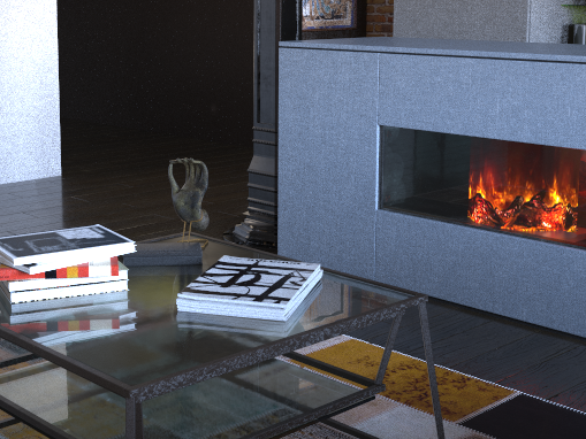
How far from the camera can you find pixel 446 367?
9.45 ft

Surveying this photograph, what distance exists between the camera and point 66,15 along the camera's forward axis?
8.08m

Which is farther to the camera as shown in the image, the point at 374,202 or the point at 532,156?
the point at 374,202

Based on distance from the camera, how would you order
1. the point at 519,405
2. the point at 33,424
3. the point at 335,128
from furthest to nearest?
the point at 335,128
the point at 519,405
the point at 33,424

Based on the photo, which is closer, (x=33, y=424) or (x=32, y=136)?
(x=33, y=424)

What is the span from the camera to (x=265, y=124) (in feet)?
13.6

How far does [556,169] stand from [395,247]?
26.6 inches

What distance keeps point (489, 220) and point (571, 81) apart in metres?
0.53

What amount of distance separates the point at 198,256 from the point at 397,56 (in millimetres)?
1375

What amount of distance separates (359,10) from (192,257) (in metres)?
5.24

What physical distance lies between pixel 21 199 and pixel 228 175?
1235mm

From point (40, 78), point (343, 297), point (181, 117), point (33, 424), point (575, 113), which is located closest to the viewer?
point (33, 424)

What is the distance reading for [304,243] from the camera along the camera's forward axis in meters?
3.86

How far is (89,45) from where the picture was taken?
791 centimetres

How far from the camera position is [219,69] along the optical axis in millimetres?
6876

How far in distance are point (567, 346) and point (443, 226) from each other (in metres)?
0.56

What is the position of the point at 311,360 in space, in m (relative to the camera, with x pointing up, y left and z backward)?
(-0.31, -0.04, -2.28)

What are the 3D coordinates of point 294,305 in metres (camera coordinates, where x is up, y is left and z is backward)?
(-0.17, 0.00, -2.02)

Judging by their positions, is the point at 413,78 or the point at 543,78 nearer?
the point at 543,78

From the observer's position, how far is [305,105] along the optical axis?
3746 mm

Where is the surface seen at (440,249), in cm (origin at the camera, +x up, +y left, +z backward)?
(-10, -48, -342)

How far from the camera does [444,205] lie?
11.2 ft

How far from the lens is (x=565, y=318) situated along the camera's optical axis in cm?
313
